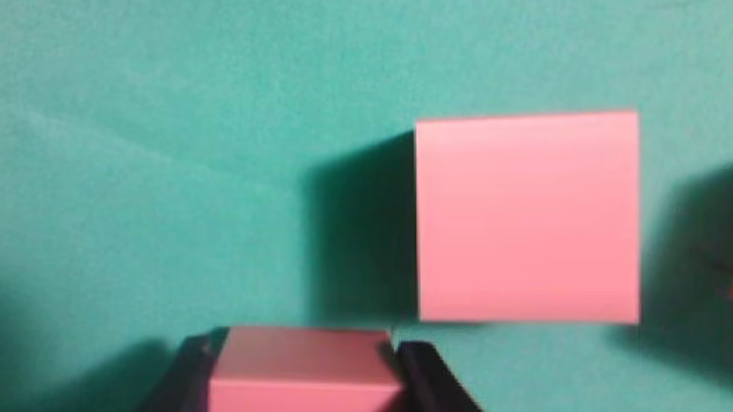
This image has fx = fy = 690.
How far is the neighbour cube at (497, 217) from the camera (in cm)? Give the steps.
Actual size: about 3.1 cm
Opposite edges: (417, 217), (639, 217)
Size in pixels = 639 - 417 = 222 px
Distance = focal length * actual size / size in pixels = 690 * 3.1 / 222 = 9.6 cm
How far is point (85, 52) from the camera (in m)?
0.141
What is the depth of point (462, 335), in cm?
13.1
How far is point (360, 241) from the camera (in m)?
0.133
